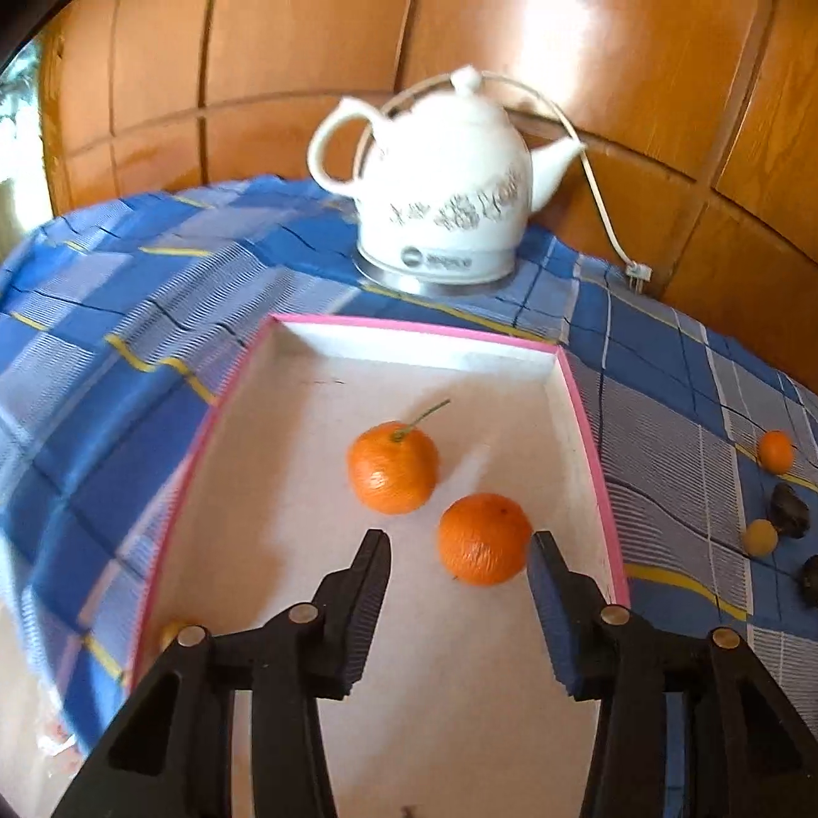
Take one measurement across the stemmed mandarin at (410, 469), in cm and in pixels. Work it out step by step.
Real span ≈ 3.9 cm
Opposite edges: (392, 421), (423, 504)
Span in the image = sqrt((423 - 392)^2 + (504 - 421)^2) = 89 px
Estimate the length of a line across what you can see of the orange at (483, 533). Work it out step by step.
Real span ≈ 3.8 cm
Opposite edges: (474, 586), (491, 493)
Span in the image = sqrt((491 - 474)^2 + (586 - 493)^2) = 95 px
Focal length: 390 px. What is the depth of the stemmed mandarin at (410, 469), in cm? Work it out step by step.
Depth = focal length * real span / span in the image = 390 * 3.9 / 89 = 17.1 cm
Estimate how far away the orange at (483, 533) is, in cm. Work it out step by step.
Depth = focal length * real span / span in the image = 390 * 3.8 / 95 = 15.6 cm
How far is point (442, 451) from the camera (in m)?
0.20
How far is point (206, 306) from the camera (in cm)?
24.7
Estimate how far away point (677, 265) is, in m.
0.39
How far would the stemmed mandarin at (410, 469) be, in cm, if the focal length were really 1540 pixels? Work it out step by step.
Depth = focal length * real span / span in the image = 1540 * 3.9 / 89 = 67.5 cm
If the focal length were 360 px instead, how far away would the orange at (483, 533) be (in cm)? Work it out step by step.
Depth = focal length * real span / span in the image = 360 * 3.8 / 95 = 14.4 cm
